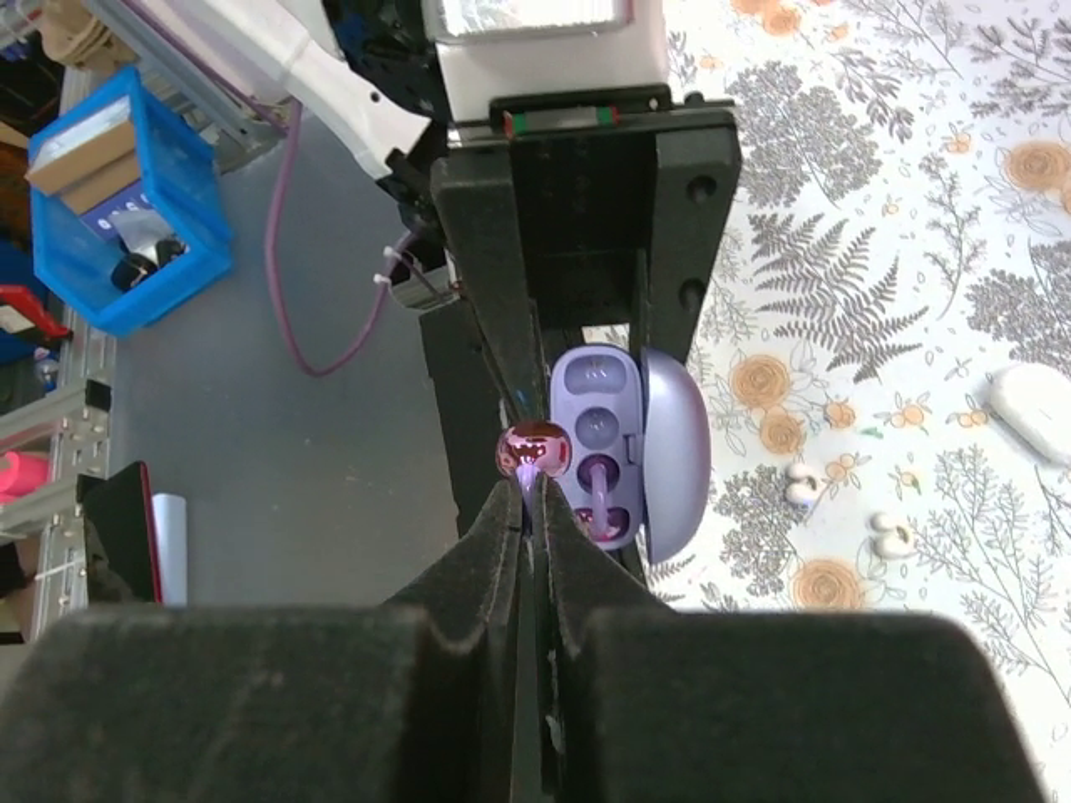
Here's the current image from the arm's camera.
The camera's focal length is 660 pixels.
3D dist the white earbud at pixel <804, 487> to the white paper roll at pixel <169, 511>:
54.3 centimeters
